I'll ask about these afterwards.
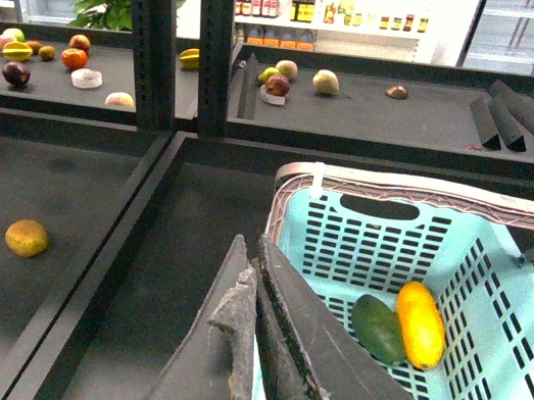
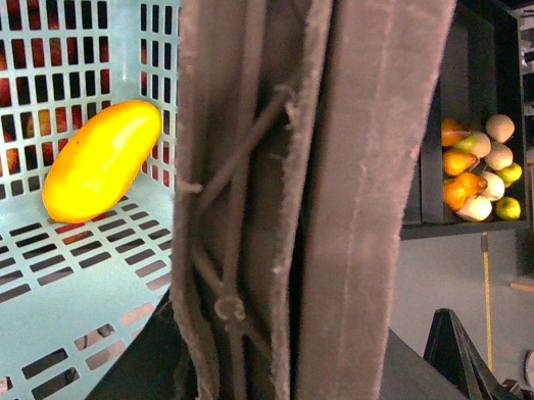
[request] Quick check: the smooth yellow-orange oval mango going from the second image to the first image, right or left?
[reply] Right
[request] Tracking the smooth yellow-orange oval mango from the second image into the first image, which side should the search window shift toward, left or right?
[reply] Right
